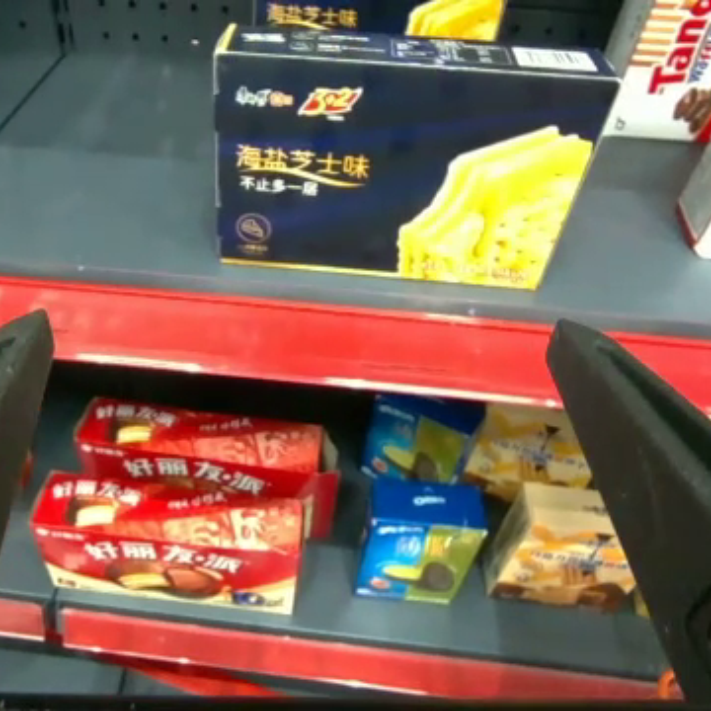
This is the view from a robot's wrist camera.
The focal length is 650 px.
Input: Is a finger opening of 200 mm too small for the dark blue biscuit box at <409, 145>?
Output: no
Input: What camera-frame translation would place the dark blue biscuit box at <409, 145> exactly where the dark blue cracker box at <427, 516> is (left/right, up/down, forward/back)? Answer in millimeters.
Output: right by 65, then down by 194, then forward by 229
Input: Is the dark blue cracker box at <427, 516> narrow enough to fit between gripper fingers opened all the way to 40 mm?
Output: no
